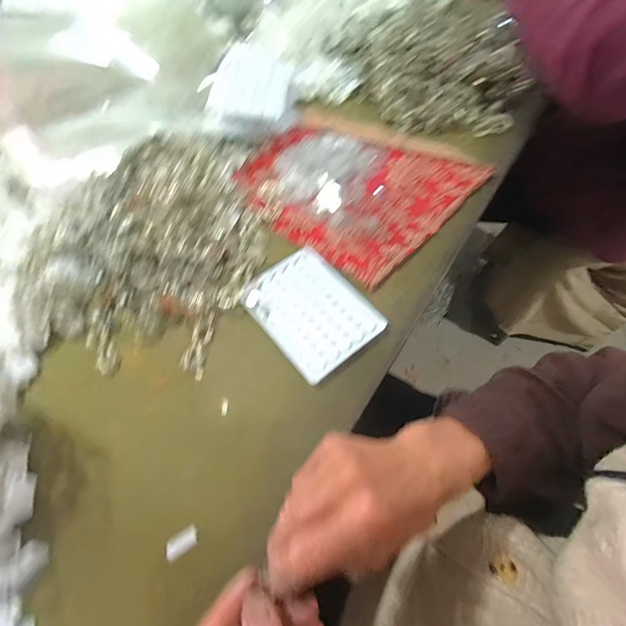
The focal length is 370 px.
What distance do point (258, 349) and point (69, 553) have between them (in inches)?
8.38

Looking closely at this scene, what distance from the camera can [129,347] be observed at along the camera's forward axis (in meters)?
0.365

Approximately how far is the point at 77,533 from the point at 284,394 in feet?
0.635

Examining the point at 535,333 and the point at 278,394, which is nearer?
the point at 278,394

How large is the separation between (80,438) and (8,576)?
0.100 metres

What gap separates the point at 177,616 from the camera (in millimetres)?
262

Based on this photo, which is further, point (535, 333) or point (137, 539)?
point (535, 333)

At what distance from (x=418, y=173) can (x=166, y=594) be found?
49.2 centimetres

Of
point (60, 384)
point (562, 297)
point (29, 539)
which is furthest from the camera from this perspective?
point (562, 297)

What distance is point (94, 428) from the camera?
332mm

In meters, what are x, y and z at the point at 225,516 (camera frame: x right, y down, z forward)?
(-0.069, 0.160, 0.293)

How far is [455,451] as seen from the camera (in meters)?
0.270

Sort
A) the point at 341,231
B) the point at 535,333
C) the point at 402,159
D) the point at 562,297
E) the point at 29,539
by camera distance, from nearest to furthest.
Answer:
the point at 29,539, the point at 341,231, the point at 402,159, the point at 562,297, the point at 535,333

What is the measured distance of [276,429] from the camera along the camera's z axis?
0.321 m

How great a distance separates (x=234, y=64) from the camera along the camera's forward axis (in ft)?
1.707

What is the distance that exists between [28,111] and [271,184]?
0.300m

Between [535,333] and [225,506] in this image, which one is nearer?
[225,506]

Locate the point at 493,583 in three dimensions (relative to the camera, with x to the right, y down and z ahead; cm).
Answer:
(14.4, 21.6, 29.7)

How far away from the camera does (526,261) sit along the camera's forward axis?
1099mm

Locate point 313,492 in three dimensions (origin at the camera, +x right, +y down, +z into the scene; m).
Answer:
(0.001, 0.110, 0.227)

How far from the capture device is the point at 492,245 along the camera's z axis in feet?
3.634

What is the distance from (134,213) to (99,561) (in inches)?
11.99

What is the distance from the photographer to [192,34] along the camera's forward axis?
23.86 inches
